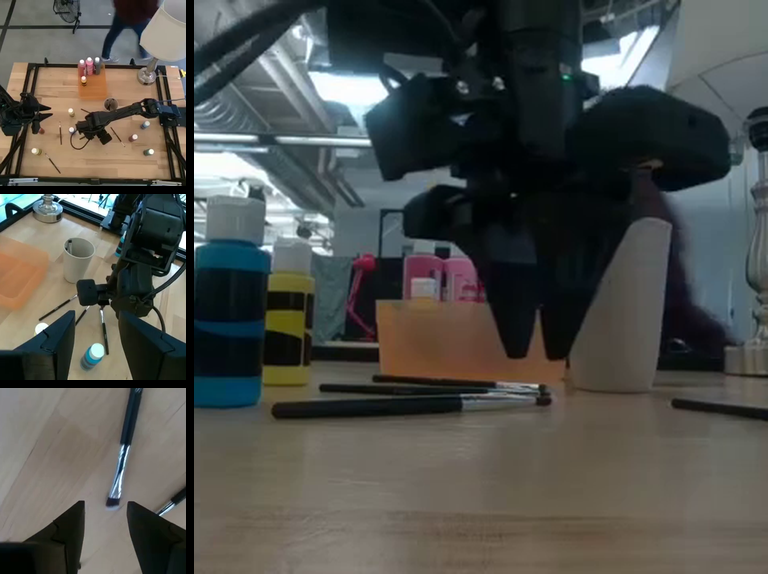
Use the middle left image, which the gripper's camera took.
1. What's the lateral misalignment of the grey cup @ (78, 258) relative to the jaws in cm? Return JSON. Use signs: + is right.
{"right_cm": -1.9}
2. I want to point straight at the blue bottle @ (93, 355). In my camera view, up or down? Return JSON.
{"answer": "down"}
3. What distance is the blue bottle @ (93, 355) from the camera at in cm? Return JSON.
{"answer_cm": 30.8}
